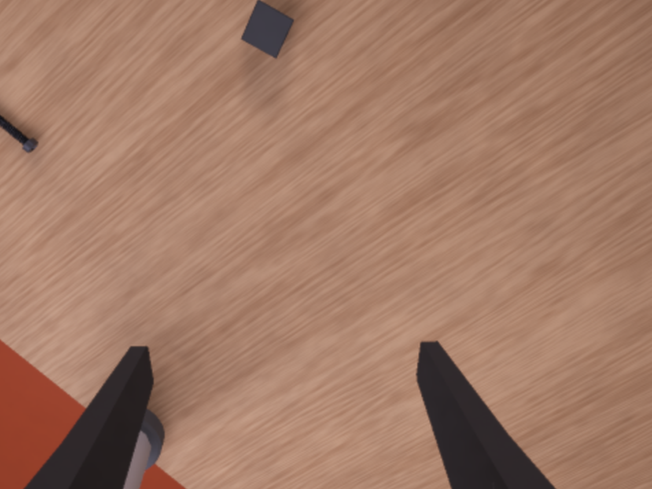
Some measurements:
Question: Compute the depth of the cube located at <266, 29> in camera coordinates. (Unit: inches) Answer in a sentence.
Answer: From where the picture was taken, the cube located at <266, 29> is about 13.3 in away.

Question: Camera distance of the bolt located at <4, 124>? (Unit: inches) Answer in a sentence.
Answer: As far as I can tell, the bolt located at <4, 124> is 14.2 in from the camera.

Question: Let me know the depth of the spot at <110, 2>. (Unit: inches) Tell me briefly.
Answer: The spot at <110, 2> is at a depth of 13.6 in.

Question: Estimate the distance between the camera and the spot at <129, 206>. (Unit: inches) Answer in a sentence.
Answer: As far as I can tell, the spot at <129, 206> is 16.0 in from the camera.

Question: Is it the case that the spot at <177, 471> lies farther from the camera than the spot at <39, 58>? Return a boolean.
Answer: true

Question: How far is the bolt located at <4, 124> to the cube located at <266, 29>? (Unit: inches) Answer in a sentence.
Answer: Measured in 3D, the distance from the bolt located at <4, 124> to the cube located at <266, 29> is 8.6 in.

